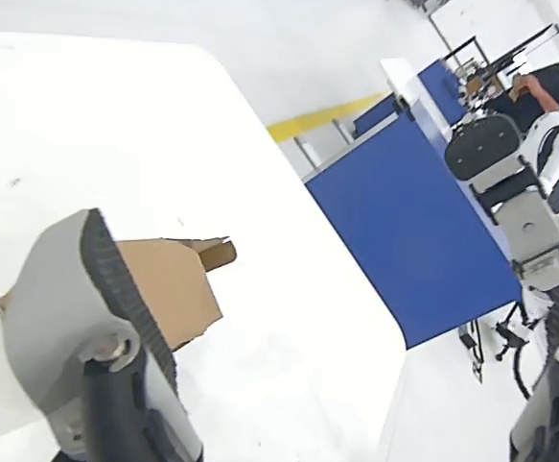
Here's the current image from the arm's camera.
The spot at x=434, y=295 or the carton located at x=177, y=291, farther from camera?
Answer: the spot at x=434, y=295
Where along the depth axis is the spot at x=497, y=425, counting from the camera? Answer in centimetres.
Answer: 265.5 centimetres
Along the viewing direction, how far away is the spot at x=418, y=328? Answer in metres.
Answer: 1.355 metres
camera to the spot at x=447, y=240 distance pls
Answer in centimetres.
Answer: 122.5 centimetres
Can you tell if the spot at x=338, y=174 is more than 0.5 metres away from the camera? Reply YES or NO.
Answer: YES
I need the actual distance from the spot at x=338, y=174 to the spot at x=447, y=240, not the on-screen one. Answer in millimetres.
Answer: 355 millimetres
